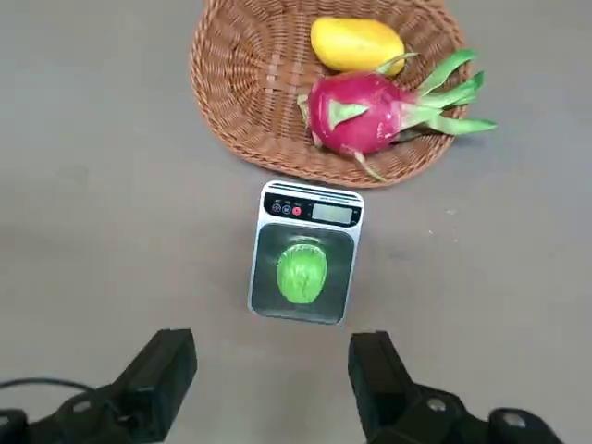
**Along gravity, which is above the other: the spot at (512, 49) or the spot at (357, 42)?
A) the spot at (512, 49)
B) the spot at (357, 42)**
B

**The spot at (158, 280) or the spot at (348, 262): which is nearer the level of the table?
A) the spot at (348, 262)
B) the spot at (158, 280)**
B

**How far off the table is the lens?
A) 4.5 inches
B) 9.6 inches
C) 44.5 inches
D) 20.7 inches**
D

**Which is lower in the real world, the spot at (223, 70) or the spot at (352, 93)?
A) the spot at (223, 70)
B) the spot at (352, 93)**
A

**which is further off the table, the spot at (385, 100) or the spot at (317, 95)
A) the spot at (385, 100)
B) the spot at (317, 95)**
A

